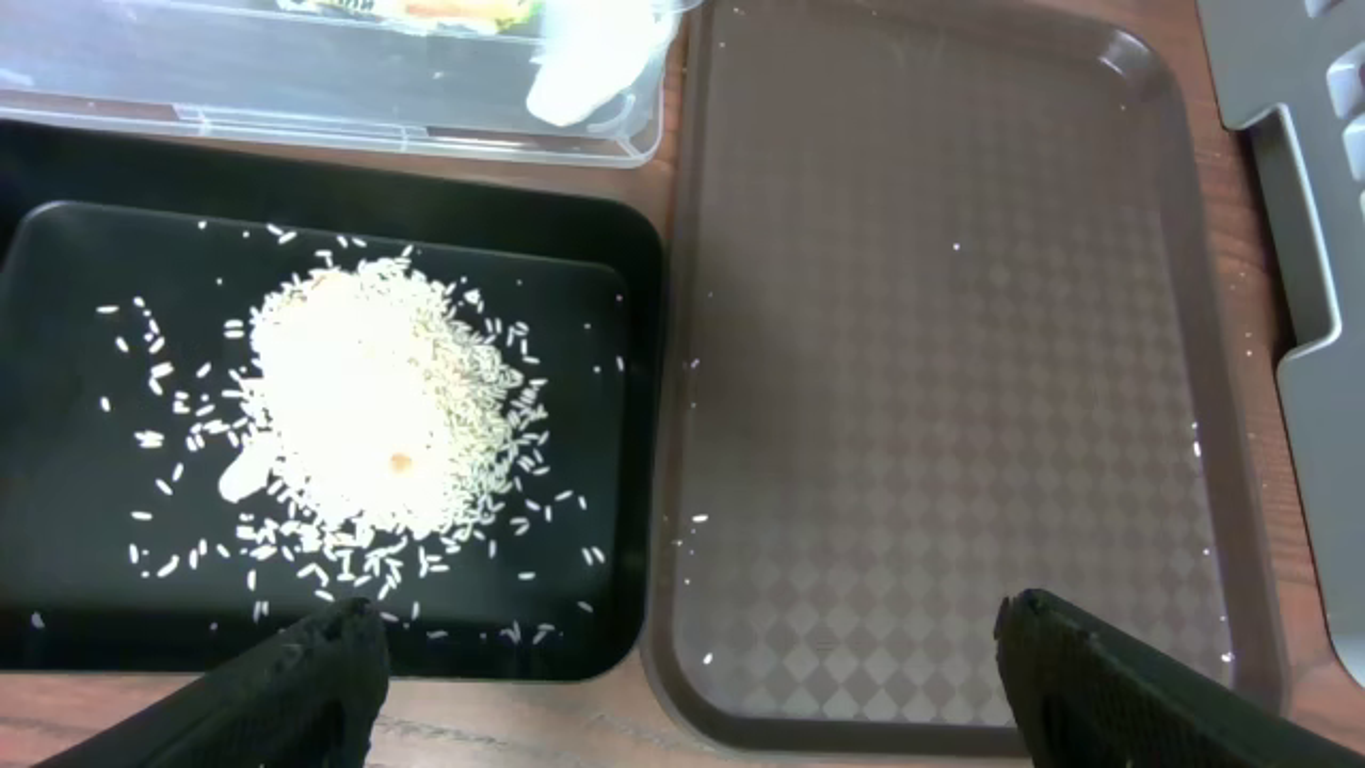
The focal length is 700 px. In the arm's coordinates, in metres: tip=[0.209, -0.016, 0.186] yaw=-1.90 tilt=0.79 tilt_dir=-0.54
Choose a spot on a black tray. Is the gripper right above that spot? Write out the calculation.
Black tray: pixel (107, 199)
Spot straight below the gripper: (584, 617)
Gap right in the image ≈ -0.206 m
Gap up in the image ≈ 0.163 m
Image right, in the arm's axes = (cos(yaw), sin(yaw)) = (cos(-1.90), sin(-1.90)) = (-0.323, -0.946)
Image up, in the arm's axes = (-sin(yaw), cos(yaw)) = (0.946, -0.323)
Move = gap right × image right + gap up × image up = -0.206 × (-0.323, -0.946) + 0.163 × (0.946, -0.323) = (0.221, 0.142) m
Goal = tip + move = (0.209, -0.016) + (0.221, 0.142) = (0.430, 0.126) m
Distance to move = √(0.221² + 0.142²) = 0.263 m
Lined up (within 0.02 m)? 0.263 ≥ 0.02, so no
